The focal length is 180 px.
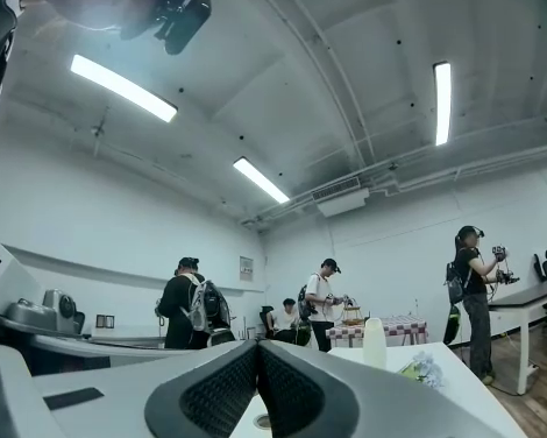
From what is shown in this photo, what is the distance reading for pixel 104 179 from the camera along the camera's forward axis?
194.8 centimetres

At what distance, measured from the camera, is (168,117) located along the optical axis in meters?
1.598

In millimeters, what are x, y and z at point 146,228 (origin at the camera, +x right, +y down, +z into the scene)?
(-1939, 91, 2300)

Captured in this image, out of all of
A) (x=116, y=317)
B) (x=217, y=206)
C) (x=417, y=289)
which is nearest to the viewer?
(x=116, y=317)

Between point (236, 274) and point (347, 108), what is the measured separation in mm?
3576

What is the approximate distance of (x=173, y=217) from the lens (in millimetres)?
2769

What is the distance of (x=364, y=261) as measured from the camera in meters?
3.167

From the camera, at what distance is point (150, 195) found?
8.294ft

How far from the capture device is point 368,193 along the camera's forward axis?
3.105m

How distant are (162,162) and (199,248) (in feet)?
5.400

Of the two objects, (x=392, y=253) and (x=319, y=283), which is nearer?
(x=319, y=283)

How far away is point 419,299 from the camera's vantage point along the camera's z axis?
2.348 metres

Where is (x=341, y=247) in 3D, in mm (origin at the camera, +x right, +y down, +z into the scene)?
(1428, 565, 3522)

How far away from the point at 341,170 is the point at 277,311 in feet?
10.534

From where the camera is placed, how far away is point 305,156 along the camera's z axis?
310.6 cm

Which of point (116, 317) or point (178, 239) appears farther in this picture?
point (178, 239)

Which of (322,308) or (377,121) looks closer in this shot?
(322,308)

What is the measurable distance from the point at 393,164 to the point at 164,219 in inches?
146.25

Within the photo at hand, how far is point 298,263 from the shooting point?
12.820 ft

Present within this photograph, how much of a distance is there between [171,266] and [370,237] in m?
3.667

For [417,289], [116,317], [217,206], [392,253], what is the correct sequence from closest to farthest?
[116,317] < [417,289] < [392,253] < [217,206]

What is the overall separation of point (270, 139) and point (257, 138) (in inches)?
7.97

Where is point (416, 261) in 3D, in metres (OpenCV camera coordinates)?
(2.568, 0.656, 2.628)
